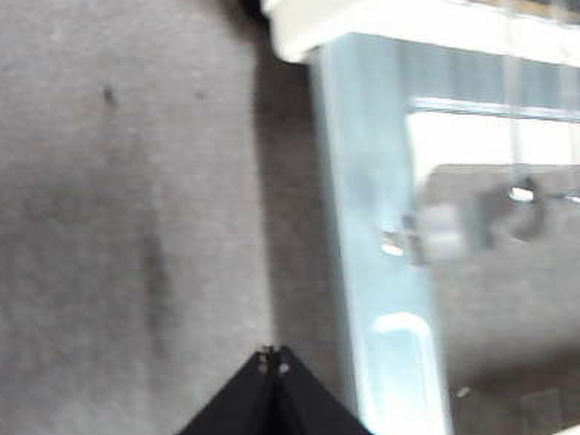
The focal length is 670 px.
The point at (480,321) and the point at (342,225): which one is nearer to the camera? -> point at (342,225)
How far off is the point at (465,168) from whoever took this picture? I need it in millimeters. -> 241
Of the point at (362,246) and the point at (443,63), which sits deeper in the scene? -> point at (443,63)
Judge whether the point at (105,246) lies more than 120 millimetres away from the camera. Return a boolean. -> True
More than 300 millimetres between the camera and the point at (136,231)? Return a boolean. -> False
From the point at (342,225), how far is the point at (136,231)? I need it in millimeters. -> 54
